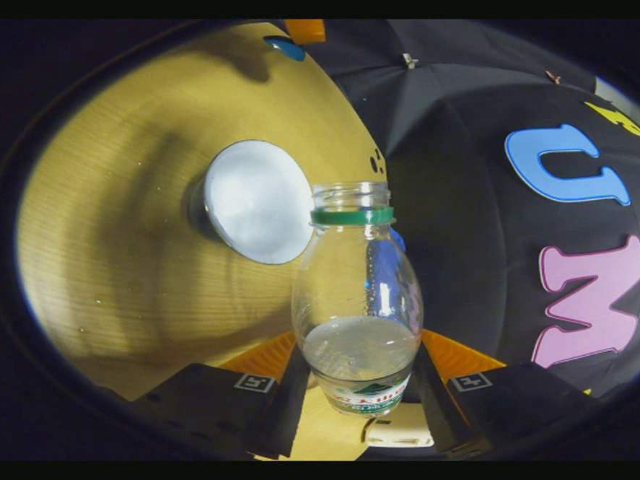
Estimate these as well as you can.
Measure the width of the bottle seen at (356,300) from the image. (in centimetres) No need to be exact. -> Close to 6 cm.
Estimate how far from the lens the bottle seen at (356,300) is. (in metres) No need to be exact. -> Its depth is about 0.09 m.
